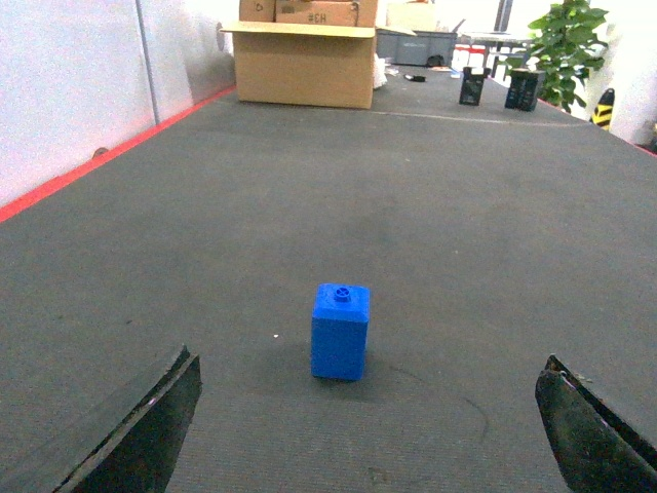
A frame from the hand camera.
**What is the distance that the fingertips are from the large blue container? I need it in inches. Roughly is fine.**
Around 9 inches, I'd say.

